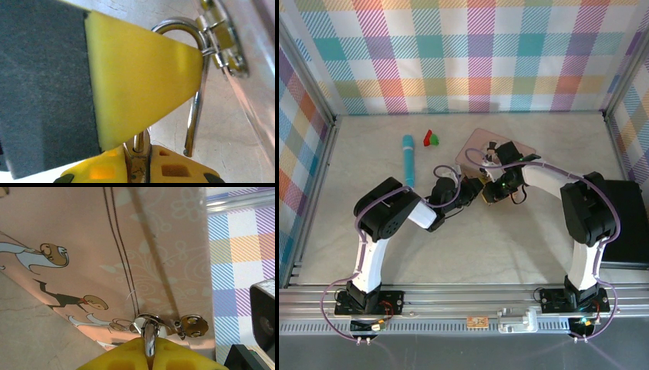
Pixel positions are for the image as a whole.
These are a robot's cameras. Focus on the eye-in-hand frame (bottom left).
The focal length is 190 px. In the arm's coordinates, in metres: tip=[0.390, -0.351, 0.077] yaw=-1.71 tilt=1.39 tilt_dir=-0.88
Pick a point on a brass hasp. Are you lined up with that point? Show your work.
Brass hasp: pixel (192, 325)
Spot straight below the gripper: (57, 349)
Gap right in the picture ≈ -0.006 m (as if seen from straight overhead; perspective puts the point's pixel right of the landing spot)
Gap up in the picture ≈ 0.009 m
Picture right, in the arm's axes = (cos(yaw), sin(yaw)) = (cos(-1.71), sin(-1.71)) = (-0.139, -0.990)
Picture up, in the arm's axes = (-sin(yaw), cos(yaw)) = (0.990, -0.139)
Move = gap right × picture right + gap up × picture up = -0.006 × (-0.139, -0.990) + 0.009 × (0.990, -0.139) = (0.010, 0.005) m
Goal = tip + move = (0.390, -0.351) + (0.010, 0.005) = (0.400, -0.346) m
Length of the move = √(0.010² + 0.005²) = 0.011 m
Lined up (within 0.02 m)? 0.011 < 0.02, so yes
